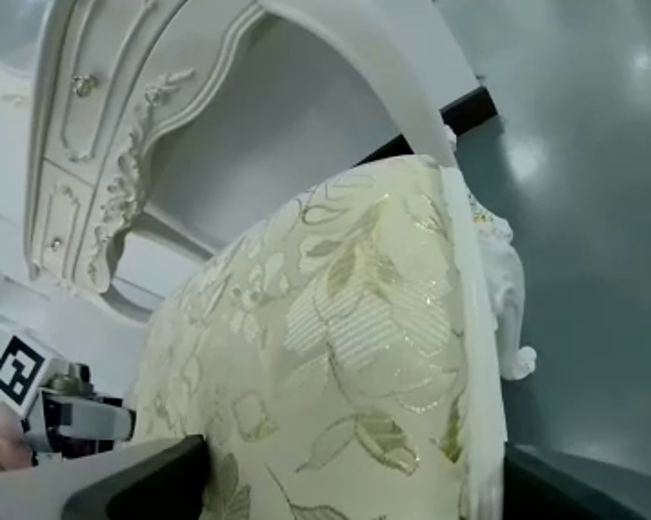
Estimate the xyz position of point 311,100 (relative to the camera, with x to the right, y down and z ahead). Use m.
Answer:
(-0.037, -0.407, 0.671)

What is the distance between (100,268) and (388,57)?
735 millimetres

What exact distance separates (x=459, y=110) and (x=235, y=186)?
69.4 cm

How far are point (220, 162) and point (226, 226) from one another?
0.24 meters

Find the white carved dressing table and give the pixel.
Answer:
(160, 37)

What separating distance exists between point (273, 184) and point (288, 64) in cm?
34.3

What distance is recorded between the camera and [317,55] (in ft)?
1.92

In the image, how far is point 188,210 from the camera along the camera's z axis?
2.849ft

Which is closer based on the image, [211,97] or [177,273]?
[211,97]

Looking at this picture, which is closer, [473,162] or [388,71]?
[388,71]

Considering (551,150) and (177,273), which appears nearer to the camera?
(551,150)

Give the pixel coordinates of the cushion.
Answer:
(340, 437)

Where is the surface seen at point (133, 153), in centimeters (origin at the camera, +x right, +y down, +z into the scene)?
(-30.5, -17.8, 39.1)

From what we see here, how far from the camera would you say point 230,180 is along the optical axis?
32.06 inches

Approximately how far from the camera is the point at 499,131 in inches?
26.03

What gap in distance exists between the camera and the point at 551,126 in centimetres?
55.1

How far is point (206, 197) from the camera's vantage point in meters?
0.84

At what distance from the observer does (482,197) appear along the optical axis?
615 mm

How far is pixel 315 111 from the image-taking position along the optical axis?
27.38 inches
